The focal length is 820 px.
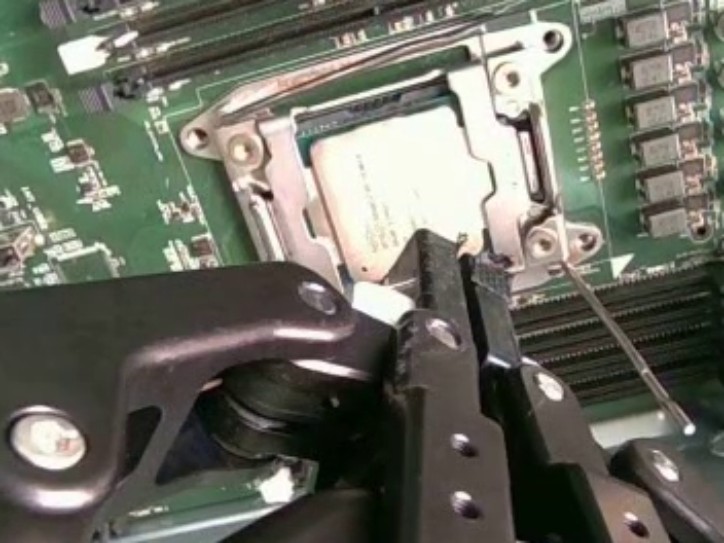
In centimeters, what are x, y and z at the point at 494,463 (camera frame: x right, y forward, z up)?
(1.6, 9.5, -2.3)

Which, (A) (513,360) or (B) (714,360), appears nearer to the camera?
(A) (513,360)

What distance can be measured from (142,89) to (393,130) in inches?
2.49

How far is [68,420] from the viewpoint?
0.077 metres

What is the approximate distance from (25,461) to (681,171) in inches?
7.41

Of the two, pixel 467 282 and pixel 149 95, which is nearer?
pixel 467 282

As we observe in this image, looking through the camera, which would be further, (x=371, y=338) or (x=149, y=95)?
(x=149, y=95)

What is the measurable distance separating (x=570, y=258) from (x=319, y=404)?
0.135 metres

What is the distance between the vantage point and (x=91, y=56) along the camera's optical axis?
0.631ft

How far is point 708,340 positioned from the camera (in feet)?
0.786

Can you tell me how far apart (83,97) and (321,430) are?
120 mm

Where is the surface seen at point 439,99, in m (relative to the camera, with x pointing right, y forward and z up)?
(0.020, 0.208, 0.043)

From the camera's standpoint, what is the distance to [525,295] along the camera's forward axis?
0.234m

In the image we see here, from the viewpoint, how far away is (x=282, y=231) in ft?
0.728

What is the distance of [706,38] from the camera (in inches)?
8.04

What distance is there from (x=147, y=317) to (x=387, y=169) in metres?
0.124

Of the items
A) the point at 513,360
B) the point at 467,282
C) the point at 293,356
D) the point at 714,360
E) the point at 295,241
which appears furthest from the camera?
the point at 714,360

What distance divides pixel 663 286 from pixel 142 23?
0.157 meters

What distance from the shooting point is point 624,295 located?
23.4 centimetres

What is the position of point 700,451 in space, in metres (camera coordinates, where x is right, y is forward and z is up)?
(0.101, 0.237, -0.054)

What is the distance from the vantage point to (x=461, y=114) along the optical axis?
208 millimetres

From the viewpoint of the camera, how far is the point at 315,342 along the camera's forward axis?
111mm

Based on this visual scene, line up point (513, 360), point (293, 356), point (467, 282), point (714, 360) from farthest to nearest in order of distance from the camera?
point (714, 360)
point (467, 282)
point (513, 360)
point (293, 356)
